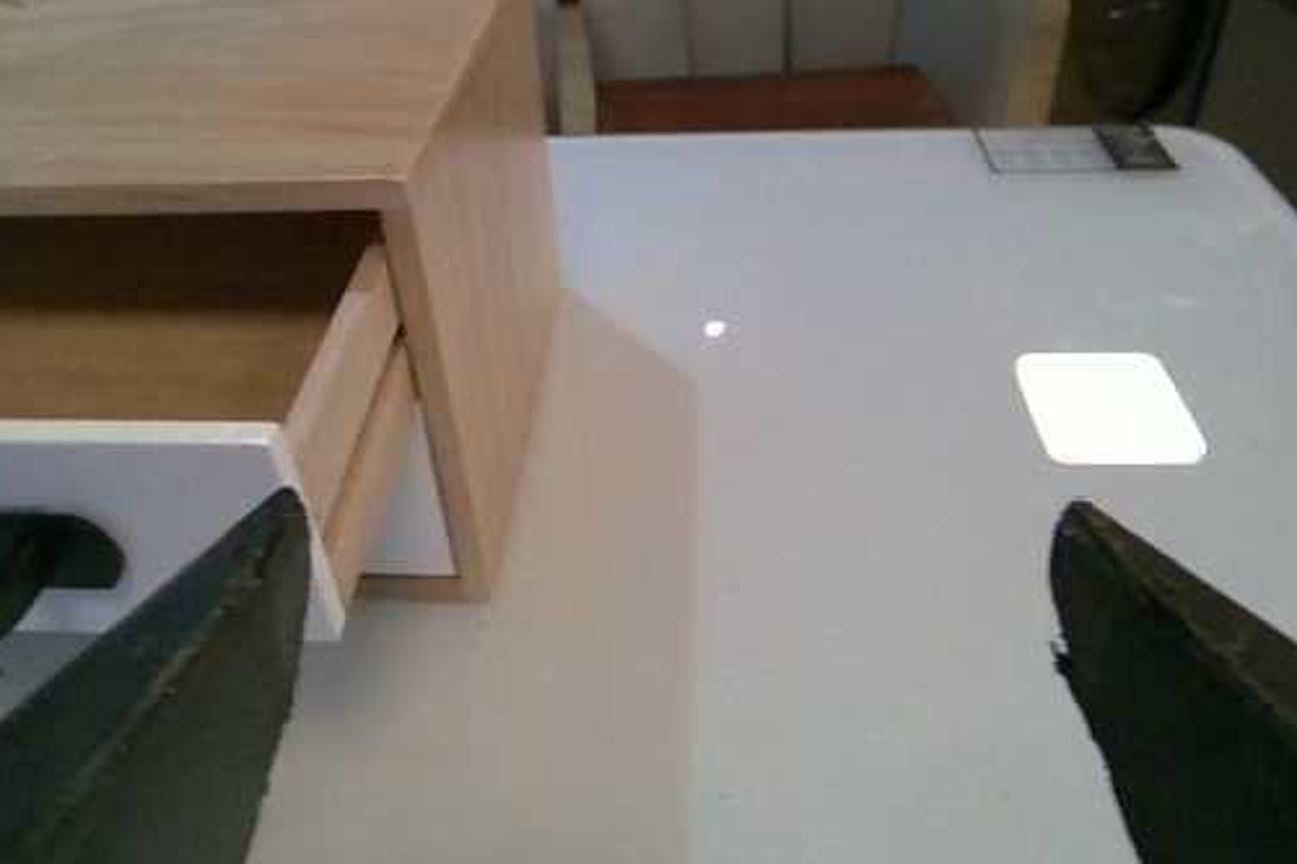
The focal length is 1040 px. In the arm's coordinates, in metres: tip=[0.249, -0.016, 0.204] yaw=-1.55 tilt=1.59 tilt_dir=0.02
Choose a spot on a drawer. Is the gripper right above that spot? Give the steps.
Drawer: pixel (53, 470)
Where the gripper would land: below the picture
Error right in the picture ~ -0.154 m
Error up in the picture ~ 0.133 m
Picture right, in the arm's axes = (cos(yaw), sin(yaw)) = (cos(-1.55), sin(-1.55)) = (0.021, -1.000)
Picture up, in the arm's axes = (-sin(yaw), cos(yaw)) = (1.000, 0.021)
Move = error right * picture right + error up * picture up = -0.154 * (0.021, -1.000) + 0.133 * (1.000, 0.021) = (0.130, 0.157) m
Target = tip + move = (0.249, -0.016) + (0.130, 0.157) = (0.379, 0.141) m
Length of the move = sqrt(0.130**2 + 0.157**2) = 0.204 m
Lined up (within 0.02 m)? 0.204 >= 0.02, so no
